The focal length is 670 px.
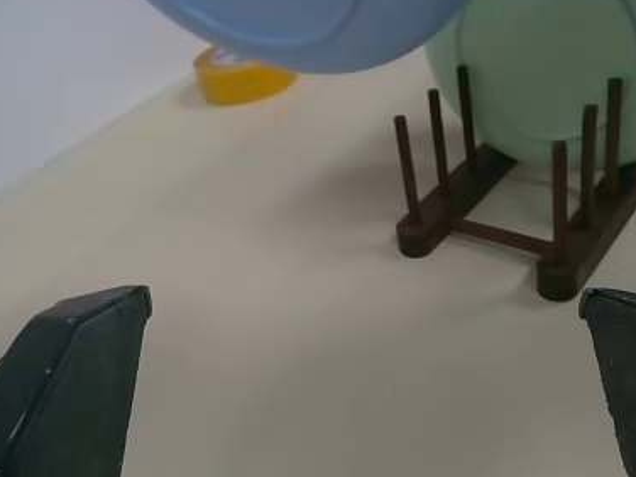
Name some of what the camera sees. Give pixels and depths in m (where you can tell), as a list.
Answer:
- green plate [586, 29]: 0.340 m
- wooden dish rack [533, 207]

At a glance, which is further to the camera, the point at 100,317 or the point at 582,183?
the point at 582,183

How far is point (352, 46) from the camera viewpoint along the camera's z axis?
10.00 inches

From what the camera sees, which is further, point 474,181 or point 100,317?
point 474,181

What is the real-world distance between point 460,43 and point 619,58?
0.088 metres

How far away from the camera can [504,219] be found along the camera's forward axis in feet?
1.347

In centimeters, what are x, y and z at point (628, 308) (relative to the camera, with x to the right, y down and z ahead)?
(4.2, 1.0, 9.1)

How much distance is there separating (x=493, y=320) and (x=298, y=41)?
17.7 cm

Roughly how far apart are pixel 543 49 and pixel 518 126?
0.174ft

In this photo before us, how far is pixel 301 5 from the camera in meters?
0.242

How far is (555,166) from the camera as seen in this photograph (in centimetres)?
31.4

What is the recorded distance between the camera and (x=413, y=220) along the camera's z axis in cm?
39.3

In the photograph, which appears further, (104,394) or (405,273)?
(405,273)

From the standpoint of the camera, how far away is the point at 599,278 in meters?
0.352

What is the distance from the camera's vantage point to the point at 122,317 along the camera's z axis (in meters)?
0.091

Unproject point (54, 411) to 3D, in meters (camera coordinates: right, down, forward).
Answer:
(-0.027, 0.018, 0.067)

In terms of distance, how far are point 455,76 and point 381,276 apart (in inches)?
5.06

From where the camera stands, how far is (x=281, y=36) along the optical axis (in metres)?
0.257
